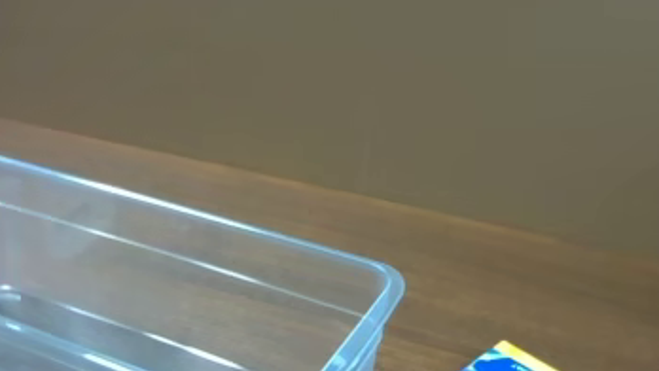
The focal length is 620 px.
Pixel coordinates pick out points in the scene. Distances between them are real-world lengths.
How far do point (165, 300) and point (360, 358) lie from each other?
18.1 centimetres

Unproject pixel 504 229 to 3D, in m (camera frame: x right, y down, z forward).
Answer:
(0.178, 0.045, 0.605)

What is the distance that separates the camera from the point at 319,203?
63.5 cm

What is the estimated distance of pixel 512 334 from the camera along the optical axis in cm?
44.1

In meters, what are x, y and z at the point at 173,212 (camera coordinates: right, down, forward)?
(-0.089, 0.017, 0.371)

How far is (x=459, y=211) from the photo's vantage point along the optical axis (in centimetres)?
62.9

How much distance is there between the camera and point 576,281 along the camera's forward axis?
519mm

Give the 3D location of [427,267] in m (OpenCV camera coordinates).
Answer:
(0.086, 0.072, 0.527)

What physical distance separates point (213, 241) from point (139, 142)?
1.384 ft

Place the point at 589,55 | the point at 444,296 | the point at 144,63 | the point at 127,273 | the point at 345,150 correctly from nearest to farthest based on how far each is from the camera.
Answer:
the point at 127,273, the point at 444,296, the point at 589,55, the point at 345,150, the point at 144,63

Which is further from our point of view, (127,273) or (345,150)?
(345,150)

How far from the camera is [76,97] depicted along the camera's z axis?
2.493 feet

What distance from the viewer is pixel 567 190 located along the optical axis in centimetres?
57.8

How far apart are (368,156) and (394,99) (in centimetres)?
6.9

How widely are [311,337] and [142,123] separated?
0.457 meters

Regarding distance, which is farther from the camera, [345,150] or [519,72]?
[345,150]

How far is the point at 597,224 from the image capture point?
0.578m

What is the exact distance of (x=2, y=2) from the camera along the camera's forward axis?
746 mm

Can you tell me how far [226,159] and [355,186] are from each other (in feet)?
0.504

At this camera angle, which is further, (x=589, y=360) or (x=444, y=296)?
(x=444, y=296)

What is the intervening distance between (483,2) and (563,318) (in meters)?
0.285

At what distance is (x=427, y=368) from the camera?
15.85 inches

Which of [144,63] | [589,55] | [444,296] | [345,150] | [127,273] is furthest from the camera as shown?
[144,63]
